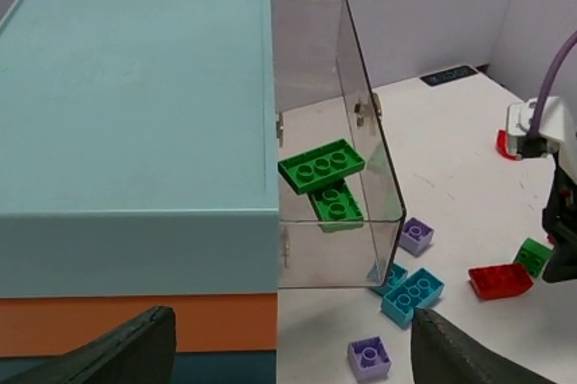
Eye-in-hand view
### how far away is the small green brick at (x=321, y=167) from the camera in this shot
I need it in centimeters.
41.9 cm, roughly.

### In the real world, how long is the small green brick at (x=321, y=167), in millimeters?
I make the small green brick at (x=321, y=167) about 62 mm.

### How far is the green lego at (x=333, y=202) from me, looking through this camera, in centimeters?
40.2 cm, roughly.

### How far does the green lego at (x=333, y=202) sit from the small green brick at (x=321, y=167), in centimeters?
It comes to 3.6 cm.

